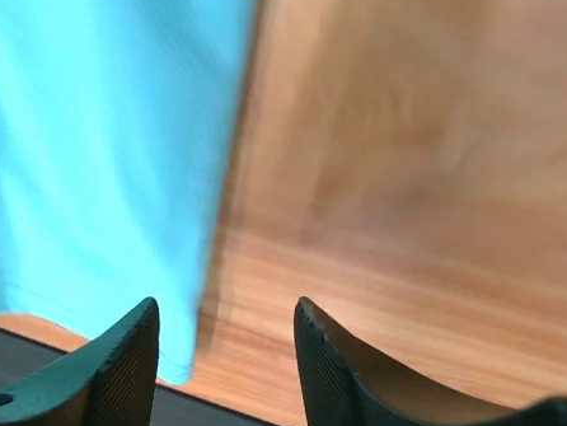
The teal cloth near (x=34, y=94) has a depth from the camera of 15.6cm.
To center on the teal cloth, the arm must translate left.
